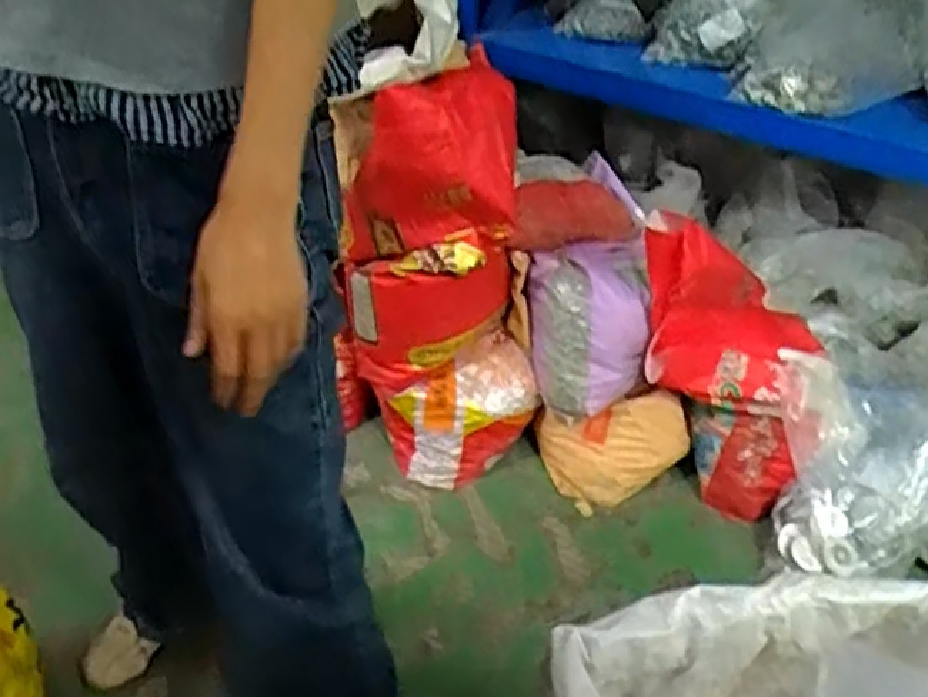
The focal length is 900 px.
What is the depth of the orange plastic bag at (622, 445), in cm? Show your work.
Endpoints: (543, 465), (690, 441)
Physical size ≈ 24.5 cm
Size in pixels = sqrt((690 - 543)^2 + (465 - 441)^2) = 149 px
Depth = focal length * physical size / size in pixels = 900 * 24.5 / 149 = 148.0 cm
